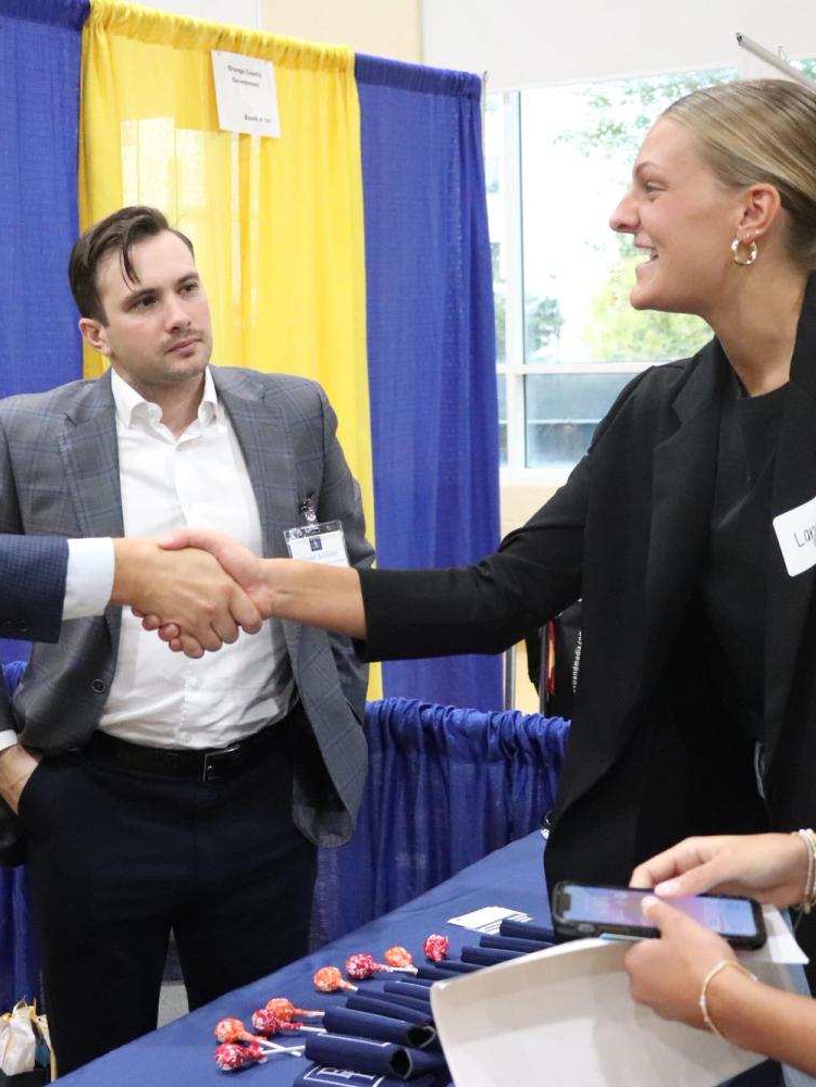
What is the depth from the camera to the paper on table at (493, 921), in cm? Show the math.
Edge pixels: (448, 919), (529, 919)
Actual size across the view ≈ 12.7 cm
Apparent size = 529 − 448 = 81 px
Focal length ≈ 1480 px
Distance from the camera = focal length × actual size ÷ apparent size = 1480 × 12.7 ÷ 81 = 232.0 cm
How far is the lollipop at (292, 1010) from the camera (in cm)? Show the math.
Edge pixels: (267, 1000), (316, 1018)
Actual size across the view ≈ 6.6 cm
Apparent size = √((316 − 267)² + (1018 − 1000)²) = 52 px
Distance from the camera = focal length × actual size ÷ apparent size = 1480 × 6.6 ÷ 52 = 187.8 cm
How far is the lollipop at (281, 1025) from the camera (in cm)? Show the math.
Edge pixels: (250, 1023), (324, 1029)
Actual size across the view ≈ 9.4 cm
Apparent size = √((324 − 250)² + (1029 − 1023)²) = 74 px
Distance from the camera = focal length × actual size ÷ apparent size = 1480 × 9.4 ÷ 74 = 188.0 cm
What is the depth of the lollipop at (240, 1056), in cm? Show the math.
Edge pixels: (214, 1057), (266, 1057)
Actual size across the view ≈ 6.2 cm
Apparent size = 266 − 214 = 52 px
Distance from the camera = focal length × actual size ÷ apparent size = 1480 × 6.2 ÷ 52 = 176.5 cm
